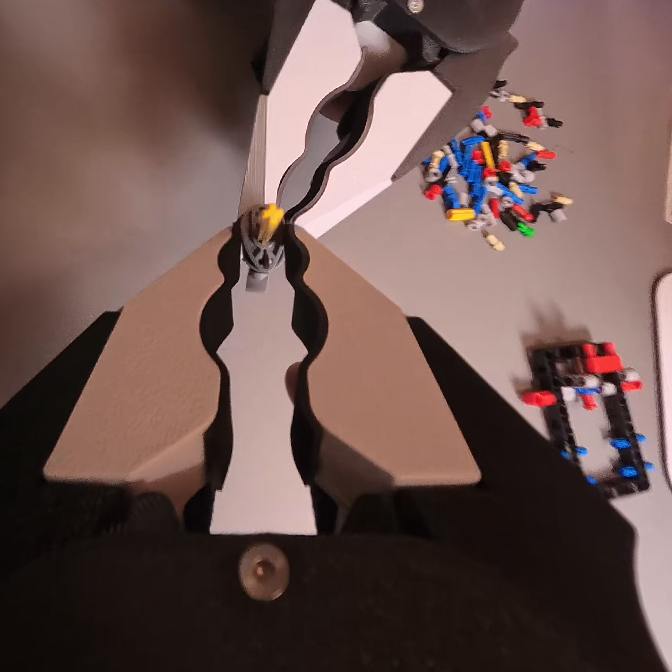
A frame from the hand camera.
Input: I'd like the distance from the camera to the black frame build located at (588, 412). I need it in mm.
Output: 309mm
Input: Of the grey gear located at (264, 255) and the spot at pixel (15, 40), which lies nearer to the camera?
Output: The grey gear located at (264, 255)
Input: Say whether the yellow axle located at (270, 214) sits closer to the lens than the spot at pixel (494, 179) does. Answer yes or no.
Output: Yes
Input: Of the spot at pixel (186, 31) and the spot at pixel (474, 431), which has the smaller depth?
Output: The spot at pixel (474, 431)
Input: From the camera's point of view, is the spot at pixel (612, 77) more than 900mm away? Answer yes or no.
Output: No
